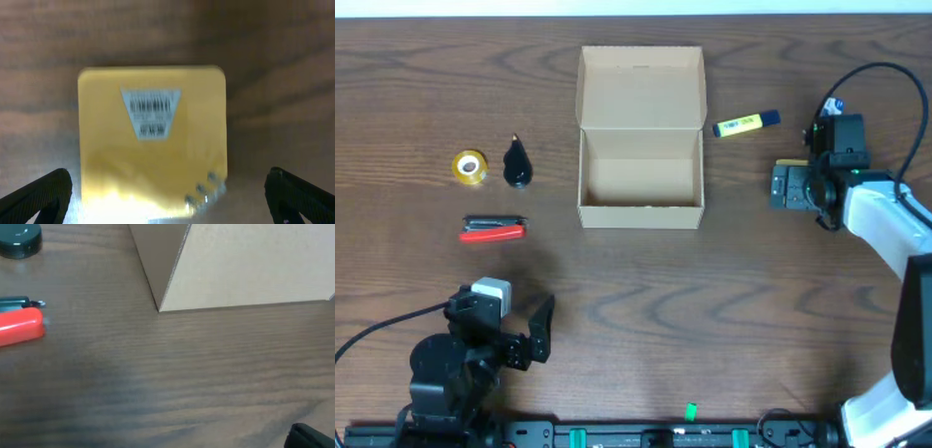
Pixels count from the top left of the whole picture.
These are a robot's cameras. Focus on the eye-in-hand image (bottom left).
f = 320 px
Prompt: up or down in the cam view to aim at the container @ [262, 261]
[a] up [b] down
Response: [a] up

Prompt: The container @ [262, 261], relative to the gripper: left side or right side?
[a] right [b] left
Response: [a] right

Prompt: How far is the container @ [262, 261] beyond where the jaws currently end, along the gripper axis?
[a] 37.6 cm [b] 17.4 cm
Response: [b] 17.4 cm

